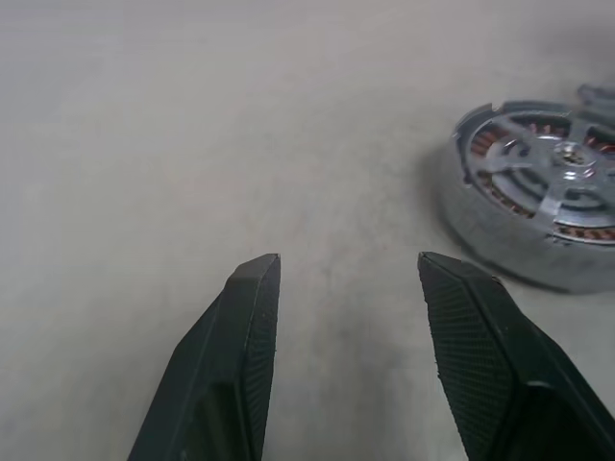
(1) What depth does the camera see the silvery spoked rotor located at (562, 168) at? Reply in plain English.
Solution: Measured from the camera, the silvery spoked rotor located at (562, 168) is 15.1 cm away.
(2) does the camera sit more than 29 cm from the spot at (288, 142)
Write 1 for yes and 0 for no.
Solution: 0
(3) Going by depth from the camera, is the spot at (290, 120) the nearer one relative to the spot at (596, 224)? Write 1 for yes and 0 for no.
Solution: 0
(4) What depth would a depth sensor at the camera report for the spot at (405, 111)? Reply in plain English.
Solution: Along the camera's viewing axis, the spot at (405, 111) is 21.6 cm out.
